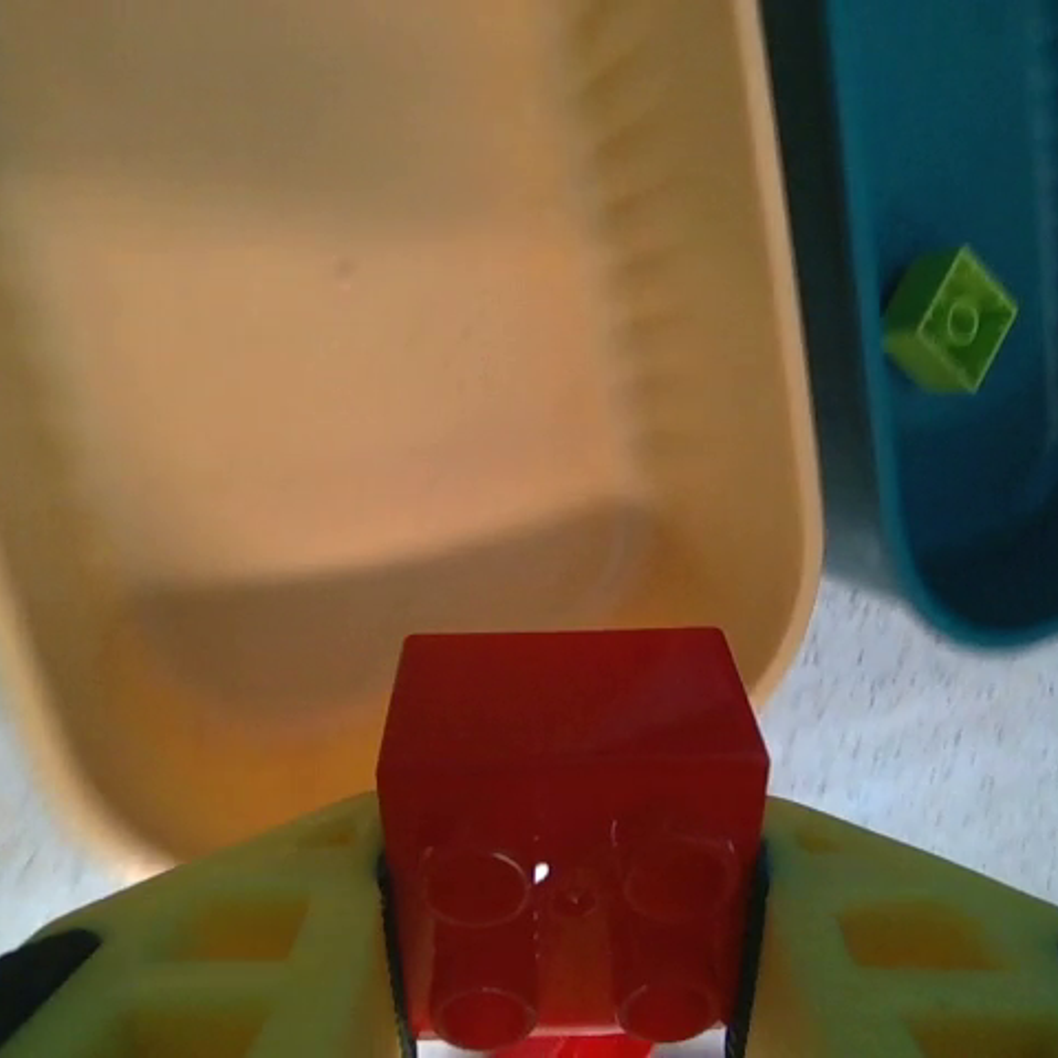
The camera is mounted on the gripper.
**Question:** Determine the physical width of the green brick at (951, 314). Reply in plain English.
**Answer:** The width of the green brick at (951, 314) is 0.037 metres.

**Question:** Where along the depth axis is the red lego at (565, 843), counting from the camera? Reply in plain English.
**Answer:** The red lego at (565, 843) appears at a camera distance of 0.070 metres.

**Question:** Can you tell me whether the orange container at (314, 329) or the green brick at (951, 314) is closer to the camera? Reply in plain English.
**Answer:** Of the orange container at (314, 329) and the green brick at (951, 314), nearest the camera position is the orange container.

